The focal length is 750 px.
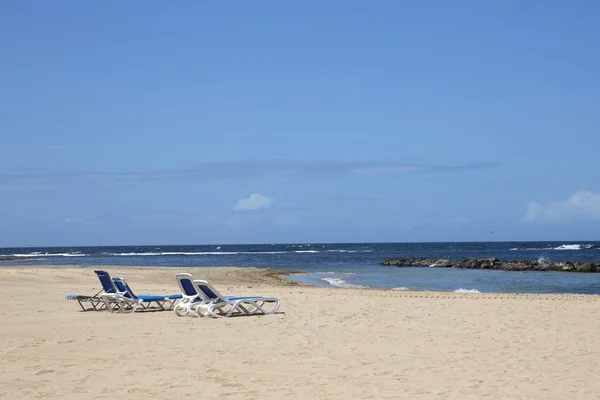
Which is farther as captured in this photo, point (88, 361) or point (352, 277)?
point (352, 277)

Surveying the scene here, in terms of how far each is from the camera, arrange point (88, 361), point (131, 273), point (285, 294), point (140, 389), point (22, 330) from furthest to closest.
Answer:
1. point (131, 273)
2. point (285, 294)
3. point (22, 330)
4. point (88, 361)
5. point (140, 389)

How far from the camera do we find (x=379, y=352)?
963 centimetres

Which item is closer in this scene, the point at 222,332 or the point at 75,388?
the point at 75,388

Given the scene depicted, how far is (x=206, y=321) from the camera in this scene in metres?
13.2

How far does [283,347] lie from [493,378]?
3.13 m

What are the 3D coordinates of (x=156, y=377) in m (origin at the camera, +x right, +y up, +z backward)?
(-1.51, -1.87, -7.95)

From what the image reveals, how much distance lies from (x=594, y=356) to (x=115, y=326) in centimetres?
745

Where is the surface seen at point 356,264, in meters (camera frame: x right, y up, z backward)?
(4.12, -4.71, -54.97)

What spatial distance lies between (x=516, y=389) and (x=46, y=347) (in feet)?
19.9

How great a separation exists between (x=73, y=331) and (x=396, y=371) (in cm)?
572

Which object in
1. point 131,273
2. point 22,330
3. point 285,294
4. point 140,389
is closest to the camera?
point 140,389

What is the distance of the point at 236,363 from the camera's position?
8.83 m

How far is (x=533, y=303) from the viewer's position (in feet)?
56.0

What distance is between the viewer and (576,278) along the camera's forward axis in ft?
113

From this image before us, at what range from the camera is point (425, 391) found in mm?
7270

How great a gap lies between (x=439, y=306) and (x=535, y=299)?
14.2ft

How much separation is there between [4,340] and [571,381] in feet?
24.5

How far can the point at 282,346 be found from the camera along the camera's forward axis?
33.2 ft

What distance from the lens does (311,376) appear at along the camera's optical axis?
8070 millimetres

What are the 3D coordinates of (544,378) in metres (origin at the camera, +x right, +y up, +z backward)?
(2.55, -1.86, -7.86)

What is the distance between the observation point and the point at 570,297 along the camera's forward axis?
20172mm
